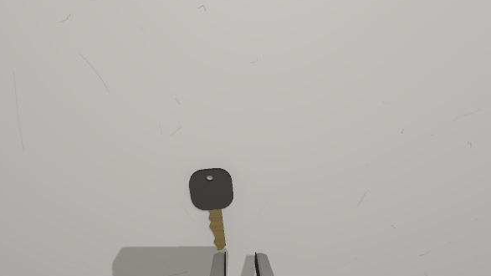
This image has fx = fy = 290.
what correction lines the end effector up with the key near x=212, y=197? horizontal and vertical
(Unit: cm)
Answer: 1.6 left; 3.0 up
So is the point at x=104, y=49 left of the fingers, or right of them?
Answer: left
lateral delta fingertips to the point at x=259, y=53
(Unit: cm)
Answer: 0.8 right
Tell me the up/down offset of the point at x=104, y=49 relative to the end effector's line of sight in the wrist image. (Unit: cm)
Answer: 11.0 up
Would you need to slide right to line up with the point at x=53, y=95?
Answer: No
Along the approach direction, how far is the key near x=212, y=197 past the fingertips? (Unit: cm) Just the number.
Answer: 1.7
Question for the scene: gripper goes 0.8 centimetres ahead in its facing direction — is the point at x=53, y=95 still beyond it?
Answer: Yes
